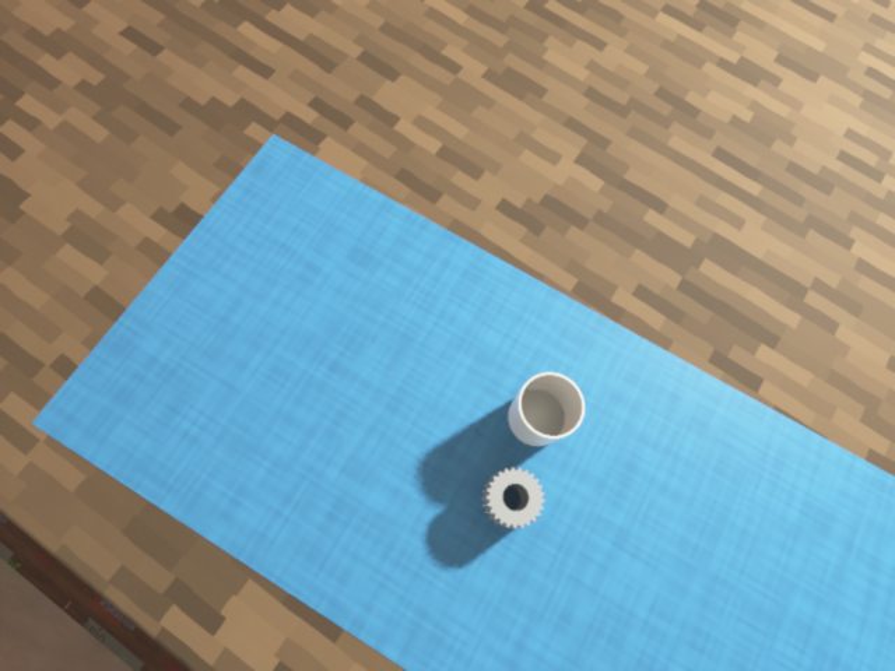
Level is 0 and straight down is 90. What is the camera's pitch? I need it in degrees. 72 deg
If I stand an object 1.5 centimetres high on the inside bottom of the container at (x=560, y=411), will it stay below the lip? Yep
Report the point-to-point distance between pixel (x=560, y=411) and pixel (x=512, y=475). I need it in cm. 4.7 centimetres
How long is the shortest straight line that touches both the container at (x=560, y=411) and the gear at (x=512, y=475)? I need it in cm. 1.5 centimetres
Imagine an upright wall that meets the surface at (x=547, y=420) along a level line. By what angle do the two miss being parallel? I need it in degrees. 90 deg
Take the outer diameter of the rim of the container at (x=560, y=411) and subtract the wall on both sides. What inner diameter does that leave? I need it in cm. 2.8 centimetres
